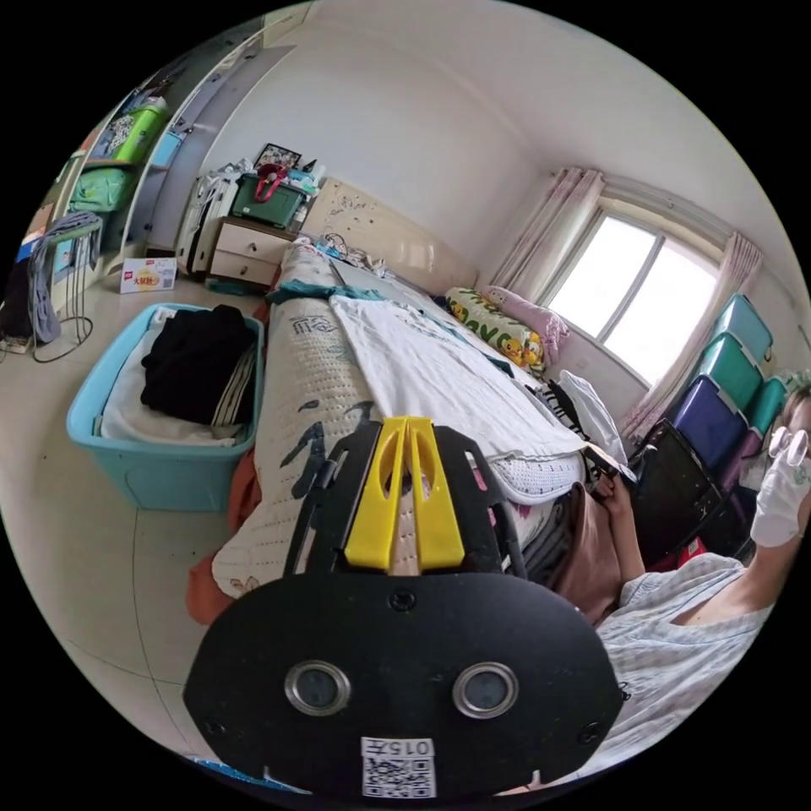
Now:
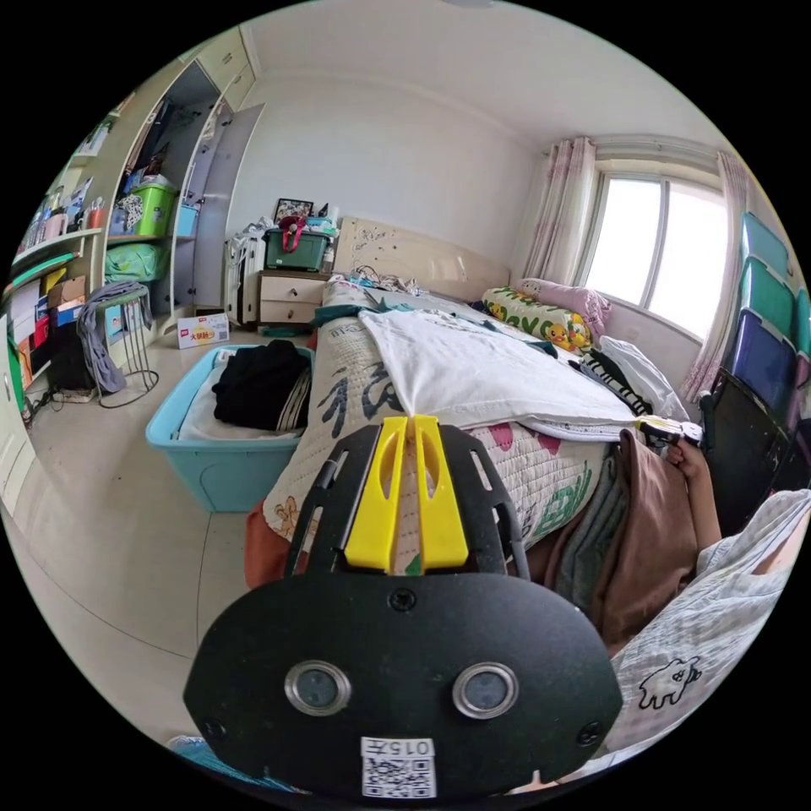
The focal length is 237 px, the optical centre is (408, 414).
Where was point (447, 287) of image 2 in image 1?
[412, 274]
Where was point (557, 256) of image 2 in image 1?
[530, 272]
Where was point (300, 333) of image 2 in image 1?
[249, 293]
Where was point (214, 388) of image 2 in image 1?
[145, 360]
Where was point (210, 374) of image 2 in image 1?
[143, 338]
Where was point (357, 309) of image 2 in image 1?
[329, 292]
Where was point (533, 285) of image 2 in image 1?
[499, 295]
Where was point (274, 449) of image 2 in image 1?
[210, 459]
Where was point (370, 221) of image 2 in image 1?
[353, 188]
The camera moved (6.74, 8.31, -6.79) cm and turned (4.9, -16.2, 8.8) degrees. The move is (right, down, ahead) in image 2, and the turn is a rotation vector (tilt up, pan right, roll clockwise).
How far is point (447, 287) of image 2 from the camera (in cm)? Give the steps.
Match in image 1: (412, 274)
Lens distortion: too large to triangulate
Estimated depth: about 283.1 cm
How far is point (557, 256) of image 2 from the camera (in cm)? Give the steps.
Match in image 1: (530, 272)
Lens distortion: too large to triangulate
Estimated depth: about 218.2 cm
